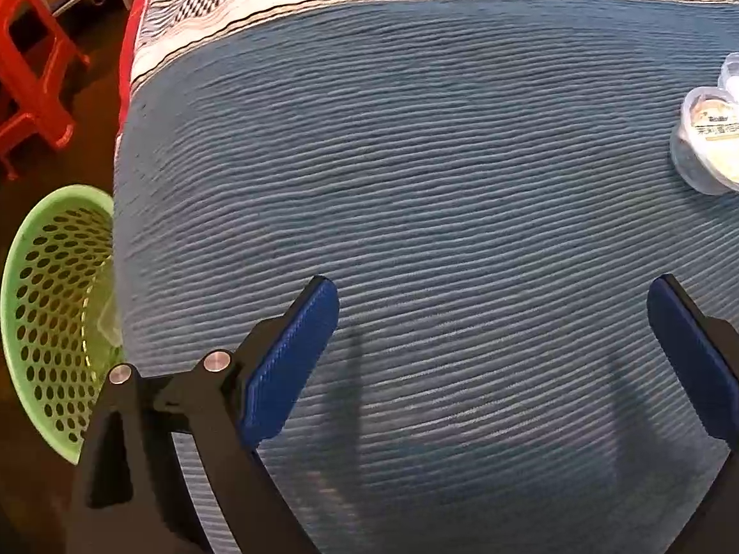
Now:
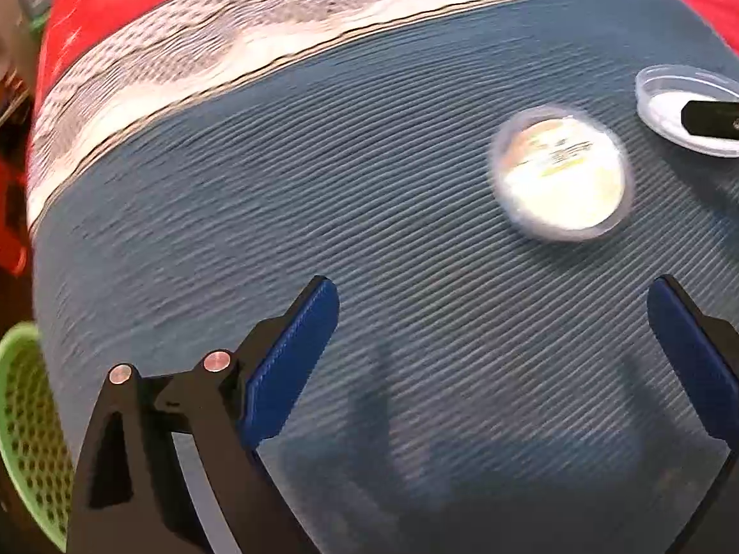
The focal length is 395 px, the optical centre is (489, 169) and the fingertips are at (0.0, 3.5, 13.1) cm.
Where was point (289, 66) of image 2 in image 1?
out of view
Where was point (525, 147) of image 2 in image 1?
[699, 115]
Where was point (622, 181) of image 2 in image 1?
out of view
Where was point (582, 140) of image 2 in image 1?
out of view
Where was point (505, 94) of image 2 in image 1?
[670, 73]
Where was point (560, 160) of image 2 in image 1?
[722, 131]
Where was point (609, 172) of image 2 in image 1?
out of view
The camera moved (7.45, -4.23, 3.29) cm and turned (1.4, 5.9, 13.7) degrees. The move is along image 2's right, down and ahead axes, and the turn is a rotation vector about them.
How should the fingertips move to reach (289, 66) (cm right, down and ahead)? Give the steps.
In image 1: out of view, so can't triangulate
Depth by eye ≈ 23.1 cm
Right of the camera ≈ -13.2 cm
Down from the camera ≈ -6.8 cm
From the fingertips = (right, down, depth) − fingertips = (-13.2, -6.8, 23.1) − (0.0, 3.5, 13.1) = (-13.2, -10.3, 10.0) cm
Is that point where the fingertips would close? no
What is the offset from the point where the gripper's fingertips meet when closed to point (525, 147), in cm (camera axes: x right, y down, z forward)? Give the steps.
In image 1: (699, 115)
Lens distortion: too large to triangulate
Depth by eye ≈ 18.2 cm
Right of the camera = (x − centre x) × depth / focal length = (525 − 489) × 18.2 / 395 = 1.7 cm
Down from the camera = (y − centre y) × depth / focal length = (147 − 169) × 18.2 / 395 = -1.0 cm
From the fingertips = (right, down, depth) − fingertips = (1.7, -1.0, 18.2) − (0.0, 3.5, 13.1) = (1.7, -4.5, 5.1) cm
Is that point where the fingertips would close? no
